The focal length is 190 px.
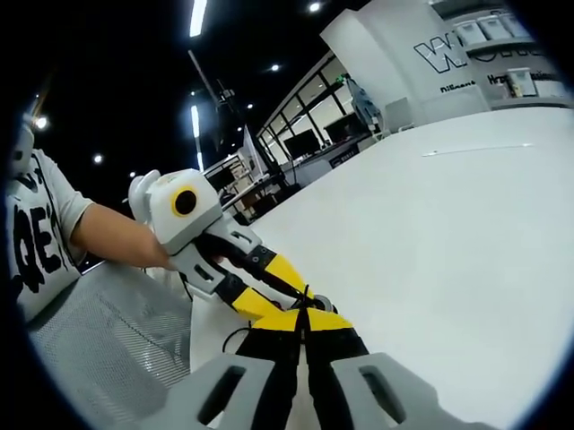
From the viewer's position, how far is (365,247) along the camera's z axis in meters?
0.205

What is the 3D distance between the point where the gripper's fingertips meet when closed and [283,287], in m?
0.033

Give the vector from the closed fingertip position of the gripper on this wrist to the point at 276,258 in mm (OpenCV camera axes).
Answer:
(-20, -27, 39)

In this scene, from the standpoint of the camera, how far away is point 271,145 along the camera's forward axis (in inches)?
190.39

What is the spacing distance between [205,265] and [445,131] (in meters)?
0.768

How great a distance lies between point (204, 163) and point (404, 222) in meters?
5.174

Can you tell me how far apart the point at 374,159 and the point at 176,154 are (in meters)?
4.281

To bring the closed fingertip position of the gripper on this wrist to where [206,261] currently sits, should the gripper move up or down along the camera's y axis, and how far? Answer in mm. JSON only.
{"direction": "up", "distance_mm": 23}

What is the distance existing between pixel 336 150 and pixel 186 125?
281.7 cm

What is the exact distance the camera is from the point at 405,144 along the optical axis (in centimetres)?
54.9

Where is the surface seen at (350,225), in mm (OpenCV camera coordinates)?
(82, 8, 274)

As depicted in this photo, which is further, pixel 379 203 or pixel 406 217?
pixel 379 203

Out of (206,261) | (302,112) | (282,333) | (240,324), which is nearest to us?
(282,333)

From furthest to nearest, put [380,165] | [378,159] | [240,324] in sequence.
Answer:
[378,159], [380,165], [240,324]

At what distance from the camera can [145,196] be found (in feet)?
0.463

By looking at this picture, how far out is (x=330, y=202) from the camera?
1.377ft

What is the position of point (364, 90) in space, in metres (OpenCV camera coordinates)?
(0.848, -1.581, 1.818)

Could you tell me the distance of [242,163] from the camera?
4.577 m

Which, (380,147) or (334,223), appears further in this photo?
(380,147)

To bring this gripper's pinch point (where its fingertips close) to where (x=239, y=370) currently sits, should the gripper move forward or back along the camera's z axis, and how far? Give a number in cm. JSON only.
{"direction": "back", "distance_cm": 7.9}

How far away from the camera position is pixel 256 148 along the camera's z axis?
0.801 metres

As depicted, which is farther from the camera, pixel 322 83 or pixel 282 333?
pixel 322 83

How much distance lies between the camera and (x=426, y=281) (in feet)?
0.380

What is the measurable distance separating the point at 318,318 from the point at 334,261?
0.416 feet

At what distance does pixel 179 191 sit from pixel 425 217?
25.8 cm

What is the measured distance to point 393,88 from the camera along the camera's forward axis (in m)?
1.553

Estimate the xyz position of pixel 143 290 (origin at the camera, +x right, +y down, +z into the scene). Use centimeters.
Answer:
(-26.1, 12.3, 23.1)
